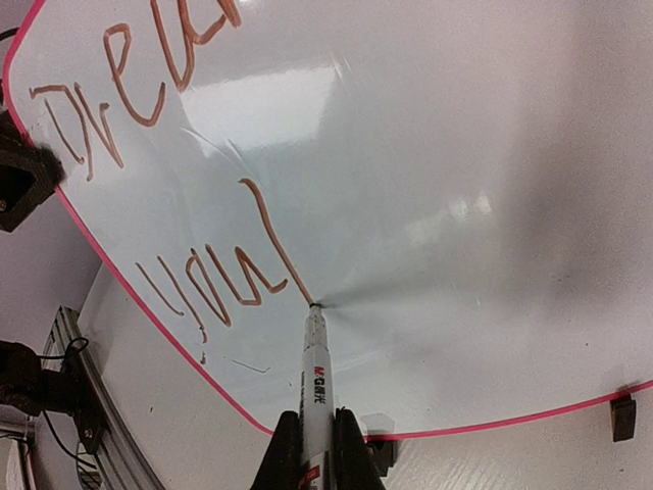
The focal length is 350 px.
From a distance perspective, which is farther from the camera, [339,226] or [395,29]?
[339,226]

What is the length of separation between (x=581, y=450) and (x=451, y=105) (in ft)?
0.707

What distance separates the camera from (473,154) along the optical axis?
9.7 cm

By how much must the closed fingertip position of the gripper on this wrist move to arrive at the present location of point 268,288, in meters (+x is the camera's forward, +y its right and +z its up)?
(0.055, -0.024, 0.033)

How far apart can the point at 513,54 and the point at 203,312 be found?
0.559ft

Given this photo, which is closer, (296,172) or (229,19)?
(229,19)

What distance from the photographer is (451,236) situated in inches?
4.49

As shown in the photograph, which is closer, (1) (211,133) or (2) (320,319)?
(1) (211,133)

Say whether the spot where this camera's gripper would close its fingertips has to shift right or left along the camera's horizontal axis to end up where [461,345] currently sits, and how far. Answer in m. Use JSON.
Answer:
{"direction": "right", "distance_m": 0.060}

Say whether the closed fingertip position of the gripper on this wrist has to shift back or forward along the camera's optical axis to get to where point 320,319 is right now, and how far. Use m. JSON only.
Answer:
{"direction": "forward", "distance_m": 0.043}

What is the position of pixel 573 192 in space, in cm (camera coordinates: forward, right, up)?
(9.3, 8.3, 1.8)

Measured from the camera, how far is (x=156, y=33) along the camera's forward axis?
9.6cm

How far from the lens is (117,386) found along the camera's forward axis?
40.1 centimetres

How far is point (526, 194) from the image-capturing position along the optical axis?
9.9 cm

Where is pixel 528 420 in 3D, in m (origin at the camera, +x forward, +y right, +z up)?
(0.164, 0.122, -0.102)

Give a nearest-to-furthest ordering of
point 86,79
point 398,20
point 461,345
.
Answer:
1. point 398,20
2. point 86,79
3. point 461,345

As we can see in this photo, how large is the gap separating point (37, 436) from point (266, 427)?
65.8 cm

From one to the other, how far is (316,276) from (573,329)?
0.378 feet

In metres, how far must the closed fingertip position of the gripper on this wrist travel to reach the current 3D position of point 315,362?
0.022

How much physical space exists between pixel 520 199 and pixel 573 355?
0.301 ft

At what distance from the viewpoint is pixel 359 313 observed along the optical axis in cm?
14.4

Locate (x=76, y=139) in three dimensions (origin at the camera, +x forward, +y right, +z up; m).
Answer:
(0.129, -0.110, 0.049)

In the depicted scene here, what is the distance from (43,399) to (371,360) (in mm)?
476

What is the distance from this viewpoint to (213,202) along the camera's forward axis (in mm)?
130

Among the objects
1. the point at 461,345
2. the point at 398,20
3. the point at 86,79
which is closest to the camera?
the point at 398,20

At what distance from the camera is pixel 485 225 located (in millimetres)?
108

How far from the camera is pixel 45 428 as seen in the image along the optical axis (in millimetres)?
478
